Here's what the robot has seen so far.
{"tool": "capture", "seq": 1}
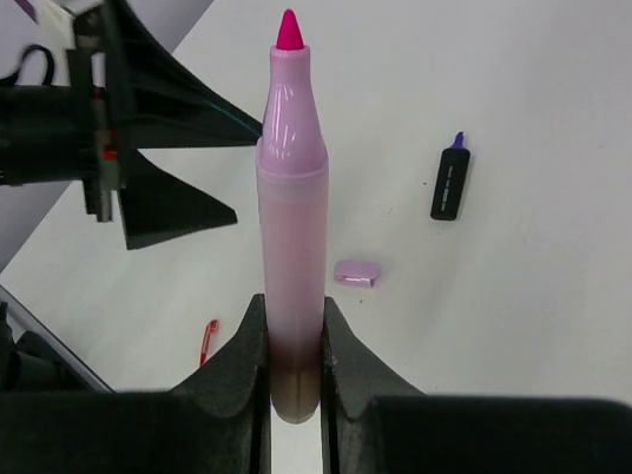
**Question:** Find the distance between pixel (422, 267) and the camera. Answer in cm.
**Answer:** About 42.6cm.

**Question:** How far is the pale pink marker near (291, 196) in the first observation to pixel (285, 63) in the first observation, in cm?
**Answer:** Somewhere around 2.4cm.

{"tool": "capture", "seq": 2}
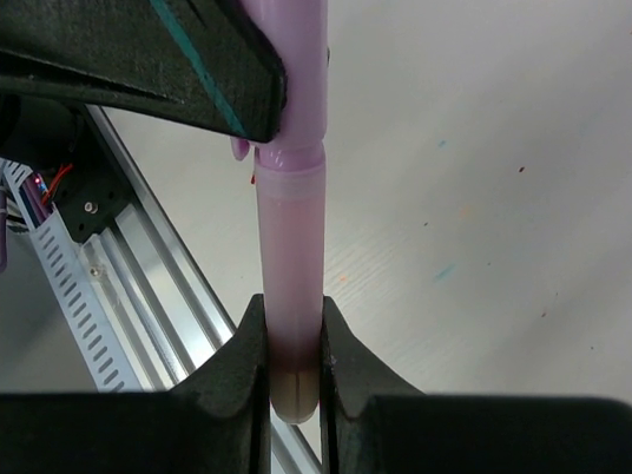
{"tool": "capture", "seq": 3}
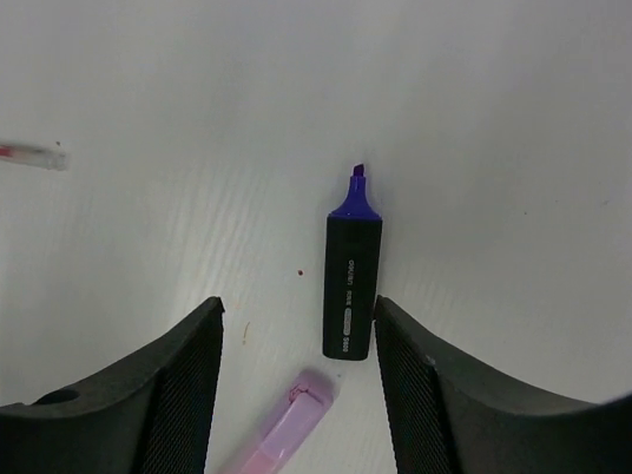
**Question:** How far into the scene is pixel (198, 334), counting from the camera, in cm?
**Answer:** Roughly 11.1cm.

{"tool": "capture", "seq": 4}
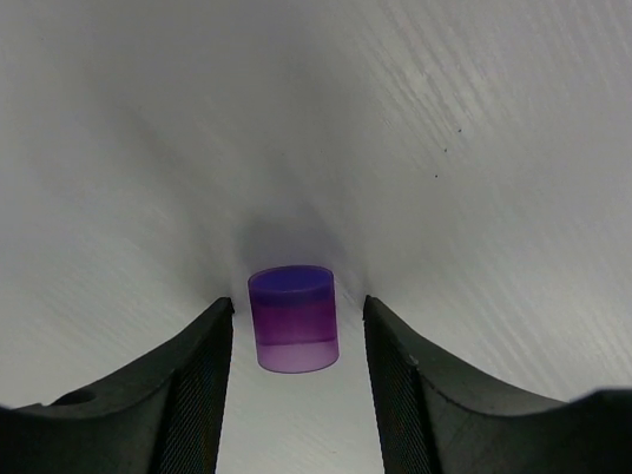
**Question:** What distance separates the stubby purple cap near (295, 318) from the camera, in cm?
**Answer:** 13.7cm from the camera.

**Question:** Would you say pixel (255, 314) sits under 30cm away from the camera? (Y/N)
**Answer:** Y

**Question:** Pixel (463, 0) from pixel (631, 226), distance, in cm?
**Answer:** Roughly 8.7cm in a straight line.

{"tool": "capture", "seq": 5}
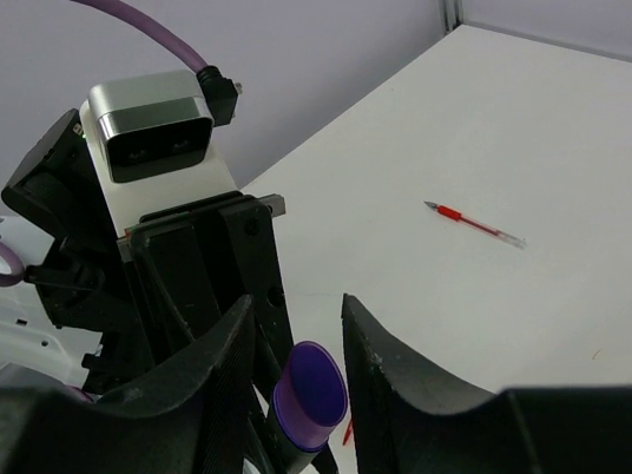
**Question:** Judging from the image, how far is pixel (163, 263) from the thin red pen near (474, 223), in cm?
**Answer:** Estimated: 45.0cm.

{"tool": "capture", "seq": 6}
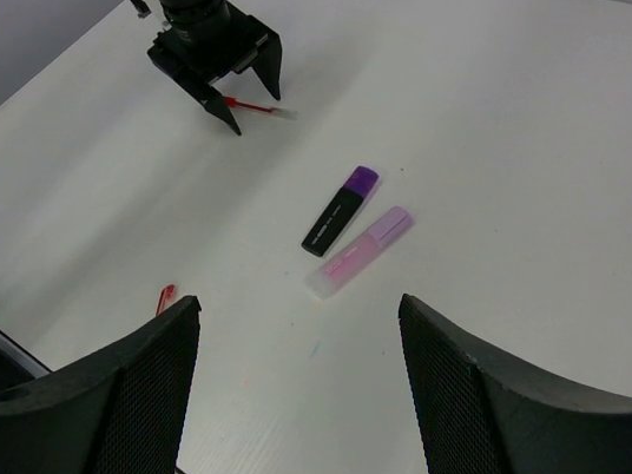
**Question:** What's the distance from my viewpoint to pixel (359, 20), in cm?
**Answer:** That's 62.0cm.

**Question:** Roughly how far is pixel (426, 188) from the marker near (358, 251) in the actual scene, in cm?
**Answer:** I'd say 10.5cm.

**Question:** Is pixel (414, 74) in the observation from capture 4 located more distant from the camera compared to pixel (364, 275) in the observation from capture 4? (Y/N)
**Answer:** N

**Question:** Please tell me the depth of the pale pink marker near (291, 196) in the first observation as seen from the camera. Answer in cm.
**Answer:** 8.8cm from the camera.

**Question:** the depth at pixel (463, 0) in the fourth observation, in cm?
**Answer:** About 11.4cm from the camera.

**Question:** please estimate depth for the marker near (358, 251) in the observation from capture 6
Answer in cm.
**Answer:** About 42.0cm.

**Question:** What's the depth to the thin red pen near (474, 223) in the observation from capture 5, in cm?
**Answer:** Approximately 55.7cm.

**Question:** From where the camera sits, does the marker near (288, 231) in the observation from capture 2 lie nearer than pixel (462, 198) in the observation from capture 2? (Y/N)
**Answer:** Y

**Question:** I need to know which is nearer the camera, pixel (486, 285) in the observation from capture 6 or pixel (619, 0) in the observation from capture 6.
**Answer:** It's pixel (486, 285) in the observation from capture 6.

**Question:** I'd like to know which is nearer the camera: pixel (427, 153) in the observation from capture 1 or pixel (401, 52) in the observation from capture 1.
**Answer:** Pixel (427, 153) in the observation from capture 1 is closest.

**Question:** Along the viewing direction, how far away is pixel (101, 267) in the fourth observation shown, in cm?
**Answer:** About 14.3cm from the camera.

